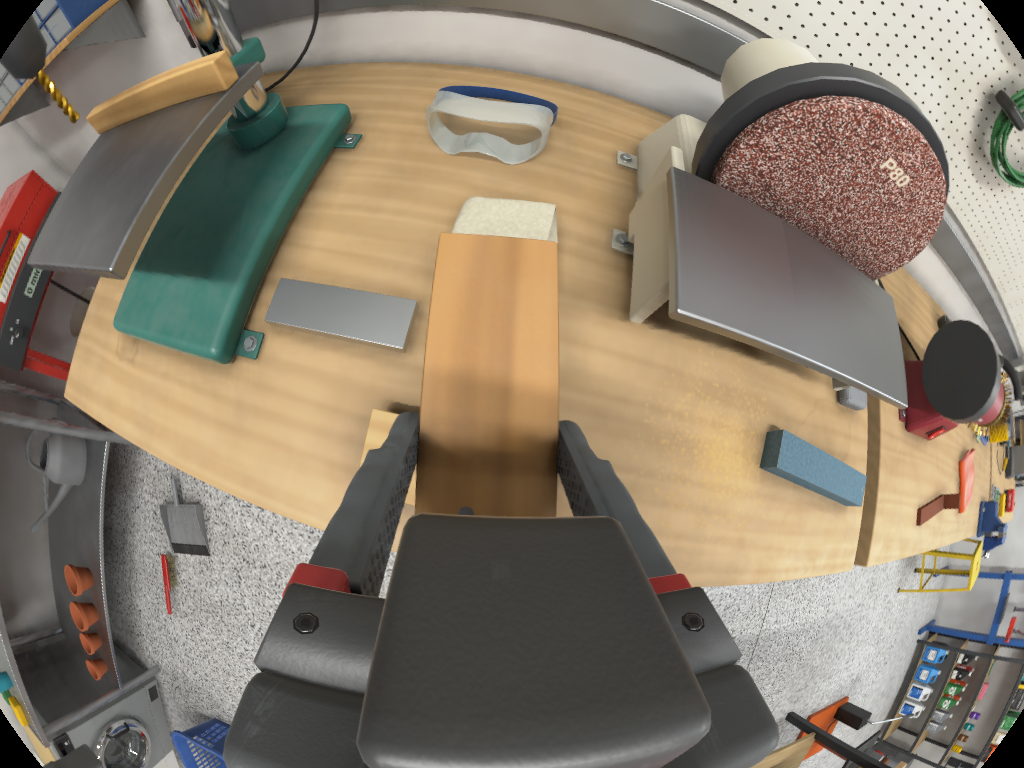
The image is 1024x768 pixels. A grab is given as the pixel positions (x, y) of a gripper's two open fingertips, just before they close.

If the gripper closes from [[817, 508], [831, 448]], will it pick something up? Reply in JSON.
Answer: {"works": true}

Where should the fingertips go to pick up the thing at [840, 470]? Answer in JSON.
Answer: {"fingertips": [[817, 505], [828, 449]]}

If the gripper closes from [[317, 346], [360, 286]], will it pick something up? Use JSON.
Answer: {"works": true}

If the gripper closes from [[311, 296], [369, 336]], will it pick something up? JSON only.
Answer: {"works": false, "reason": "too_narrow"}

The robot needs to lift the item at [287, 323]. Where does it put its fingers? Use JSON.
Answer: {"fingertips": [[327, 348], [350, 283]]}

